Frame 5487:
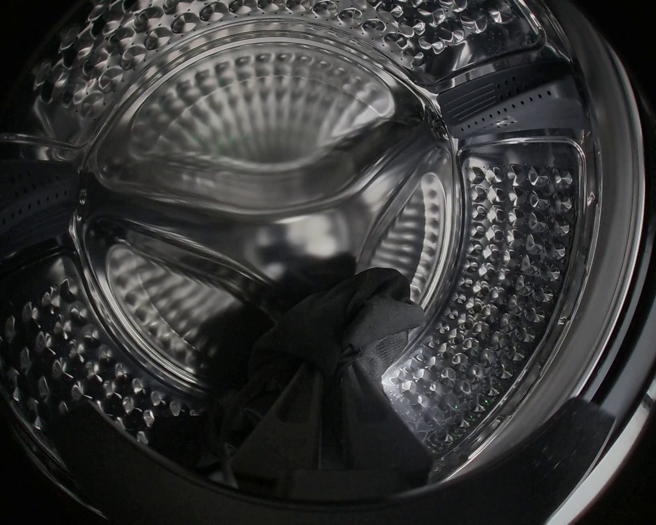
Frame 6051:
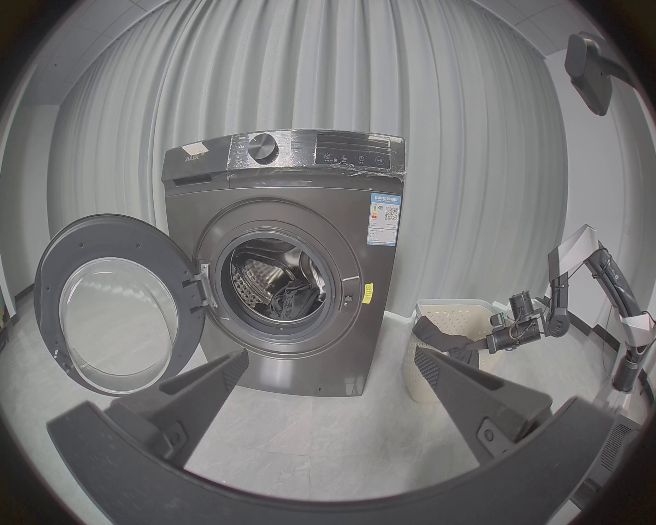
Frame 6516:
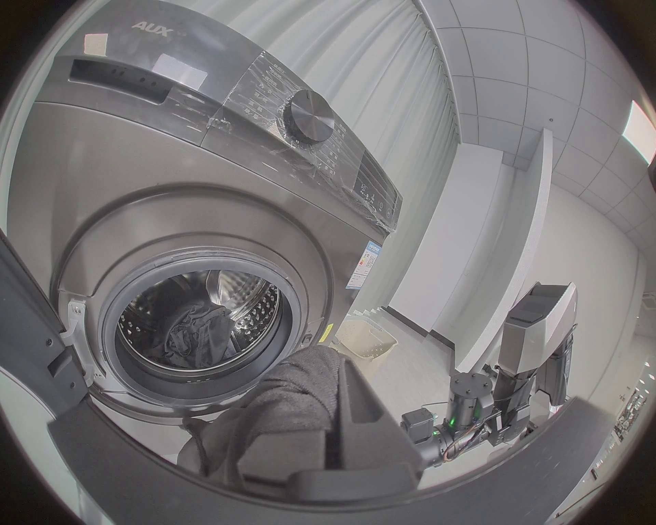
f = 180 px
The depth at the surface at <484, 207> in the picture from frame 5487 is 201 mm.
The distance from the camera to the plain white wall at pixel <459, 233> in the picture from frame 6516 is 1978 mm.
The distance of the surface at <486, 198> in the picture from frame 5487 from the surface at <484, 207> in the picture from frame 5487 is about 15 mm.
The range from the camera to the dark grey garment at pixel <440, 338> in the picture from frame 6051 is 429 mm.
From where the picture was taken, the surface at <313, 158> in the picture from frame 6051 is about 322 mm away.
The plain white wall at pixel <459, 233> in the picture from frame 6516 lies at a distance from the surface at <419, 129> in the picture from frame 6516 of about 1437 mm.
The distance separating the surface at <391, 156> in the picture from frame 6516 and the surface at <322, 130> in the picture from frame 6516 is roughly 1214 mm.
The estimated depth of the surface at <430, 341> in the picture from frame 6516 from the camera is 2074 mm.
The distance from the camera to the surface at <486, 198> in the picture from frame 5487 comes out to 196 mm.
